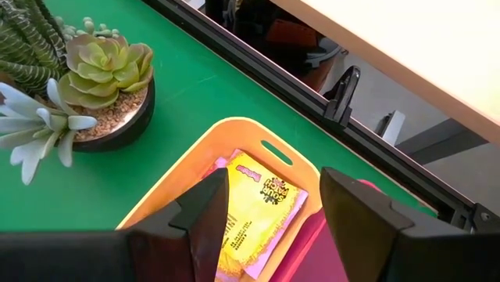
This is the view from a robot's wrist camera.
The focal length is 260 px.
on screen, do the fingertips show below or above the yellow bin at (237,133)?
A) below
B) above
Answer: A)
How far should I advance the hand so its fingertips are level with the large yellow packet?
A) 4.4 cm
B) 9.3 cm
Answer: B)
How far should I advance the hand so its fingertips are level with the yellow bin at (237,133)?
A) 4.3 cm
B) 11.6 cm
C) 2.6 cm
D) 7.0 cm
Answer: B)
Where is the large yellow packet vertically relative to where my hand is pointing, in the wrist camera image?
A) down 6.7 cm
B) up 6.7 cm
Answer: A)
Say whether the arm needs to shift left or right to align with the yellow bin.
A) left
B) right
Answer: A)
